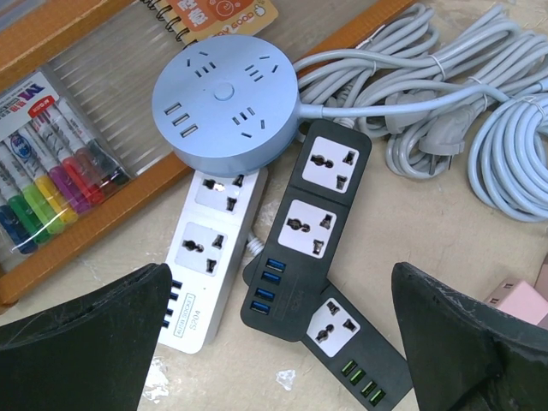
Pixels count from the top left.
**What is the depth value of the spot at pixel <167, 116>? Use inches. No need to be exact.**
around 11 in

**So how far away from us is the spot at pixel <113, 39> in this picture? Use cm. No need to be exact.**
around 34 cm

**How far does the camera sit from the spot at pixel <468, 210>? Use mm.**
around 320 mm

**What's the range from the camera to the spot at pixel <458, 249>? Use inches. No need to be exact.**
around 12 in

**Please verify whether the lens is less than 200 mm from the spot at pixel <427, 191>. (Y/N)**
N

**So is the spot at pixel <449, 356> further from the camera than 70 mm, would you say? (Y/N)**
Y

